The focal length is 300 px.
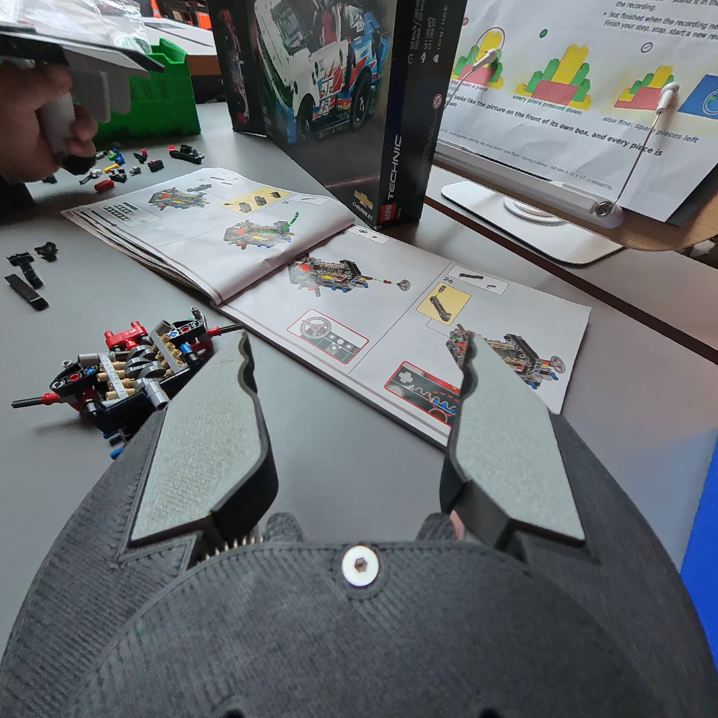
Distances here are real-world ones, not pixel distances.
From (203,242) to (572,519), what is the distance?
0.34 m

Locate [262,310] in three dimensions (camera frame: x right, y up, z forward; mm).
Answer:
(-80, 40, 251)

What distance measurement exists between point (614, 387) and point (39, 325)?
43.9 centimetres

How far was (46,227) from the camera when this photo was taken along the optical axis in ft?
1.05

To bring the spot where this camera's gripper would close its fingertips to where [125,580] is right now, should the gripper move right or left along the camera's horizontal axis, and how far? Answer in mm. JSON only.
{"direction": "left", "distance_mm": 39}

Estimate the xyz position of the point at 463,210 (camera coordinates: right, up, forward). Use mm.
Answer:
(140, 199, 403)

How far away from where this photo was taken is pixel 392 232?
1.170 feet

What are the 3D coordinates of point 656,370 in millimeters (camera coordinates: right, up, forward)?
(234, -9, 237)

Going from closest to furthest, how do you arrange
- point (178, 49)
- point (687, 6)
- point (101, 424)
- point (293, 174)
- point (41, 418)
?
point (101, 424)
point (41, 418)
point (687, 6)
point (293, 174)
point (178, 49)

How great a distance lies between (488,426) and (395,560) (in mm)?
46

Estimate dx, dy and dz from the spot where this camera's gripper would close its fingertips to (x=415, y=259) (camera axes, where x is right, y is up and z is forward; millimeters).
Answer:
(59, 88, 158)

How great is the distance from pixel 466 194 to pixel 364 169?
0.580 ft

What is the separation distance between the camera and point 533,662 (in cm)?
4.0

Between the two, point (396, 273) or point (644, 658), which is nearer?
point (644, 658)

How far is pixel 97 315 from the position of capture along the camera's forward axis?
9.56 inches

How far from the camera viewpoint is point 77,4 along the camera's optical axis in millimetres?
475

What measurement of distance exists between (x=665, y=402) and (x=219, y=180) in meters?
0.54

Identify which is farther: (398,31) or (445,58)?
(445,58)

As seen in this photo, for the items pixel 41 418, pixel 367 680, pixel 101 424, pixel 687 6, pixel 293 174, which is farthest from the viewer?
pixel 293 174

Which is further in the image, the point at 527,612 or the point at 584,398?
the point at 584,398

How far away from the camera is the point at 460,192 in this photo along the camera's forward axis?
1.422ft

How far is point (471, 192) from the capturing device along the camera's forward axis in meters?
0.43

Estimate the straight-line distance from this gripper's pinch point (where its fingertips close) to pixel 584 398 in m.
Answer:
0.18

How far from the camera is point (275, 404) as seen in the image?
20.0 centimetres

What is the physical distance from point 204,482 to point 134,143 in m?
0.66

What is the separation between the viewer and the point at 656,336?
26.2 centimetres

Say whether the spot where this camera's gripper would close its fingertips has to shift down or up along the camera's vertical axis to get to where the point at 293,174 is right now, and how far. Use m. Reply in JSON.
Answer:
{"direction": "up", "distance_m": 0.263}
